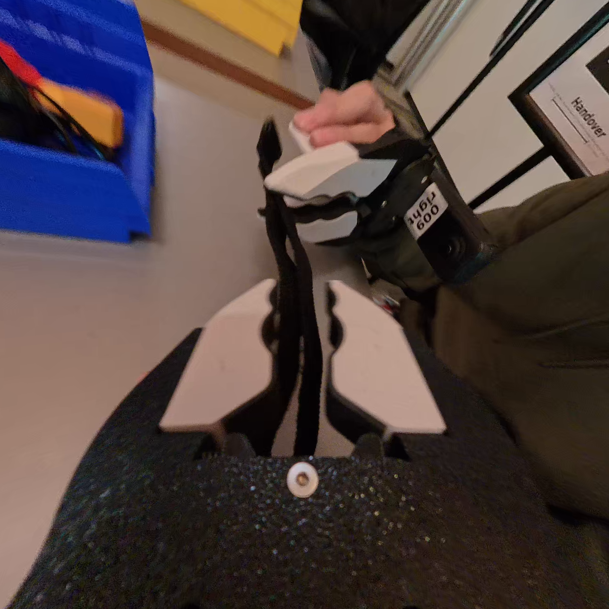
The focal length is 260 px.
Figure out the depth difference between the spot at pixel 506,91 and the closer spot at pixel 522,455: Approx. 1979 mm.
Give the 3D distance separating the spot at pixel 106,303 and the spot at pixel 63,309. Approx. 28 mm.
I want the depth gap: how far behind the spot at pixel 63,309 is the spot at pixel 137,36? Approx. 48 mm.
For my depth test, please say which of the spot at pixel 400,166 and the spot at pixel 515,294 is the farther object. The spot at pixel 515,294.
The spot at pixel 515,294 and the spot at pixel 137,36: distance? Approx. 514 mm.
